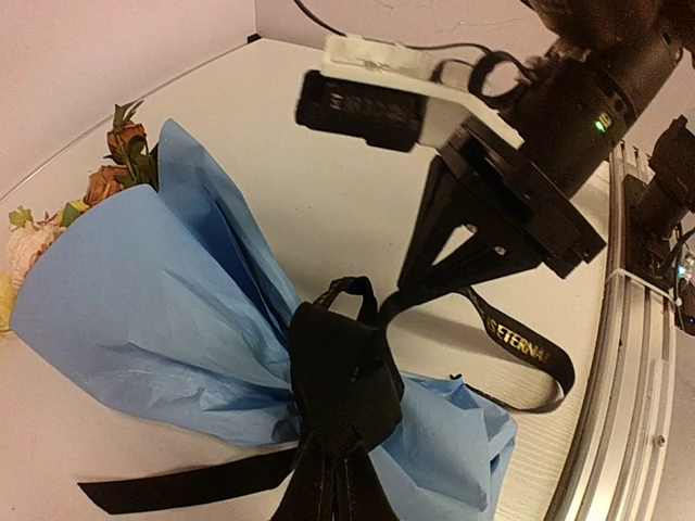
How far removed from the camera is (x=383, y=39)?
1.919 ft

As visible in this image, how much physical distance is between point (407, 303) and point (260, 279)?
9.4 cm

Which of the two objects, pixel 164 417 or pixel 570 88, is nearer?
pixel 570 88

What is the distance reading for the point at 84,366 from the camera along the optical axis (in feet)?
0.603

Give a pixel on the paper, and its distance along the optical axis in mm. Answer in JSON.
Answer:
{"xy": [153, 315], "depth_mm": 180}

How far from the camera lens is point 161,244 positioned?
0.673 ft

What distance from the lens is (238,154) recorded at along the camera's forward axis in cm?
42.5

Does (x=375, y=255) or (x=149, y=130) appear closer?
(x=375, y=255)

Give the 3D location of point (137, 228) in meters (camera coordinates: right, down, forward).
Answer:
(-0.125, -0.016, 0.207)

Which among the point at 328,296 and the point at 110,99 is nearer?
the point at 328,296

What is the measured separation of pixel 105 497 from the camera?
0.621 feet

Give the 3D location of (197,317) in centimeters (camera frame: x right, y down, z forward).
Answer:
(-7.4, 3.3, 18.3)

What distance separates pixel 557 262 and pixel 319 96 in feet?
0.413

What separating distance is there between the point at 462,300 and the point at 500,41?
436 mm

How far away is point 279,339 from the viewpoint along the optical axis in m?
0.216

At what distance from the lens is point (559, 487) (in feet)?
0.674

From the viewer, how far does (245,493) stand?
0.673 ft

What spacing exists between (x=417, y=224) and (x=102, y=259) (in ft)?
0.617
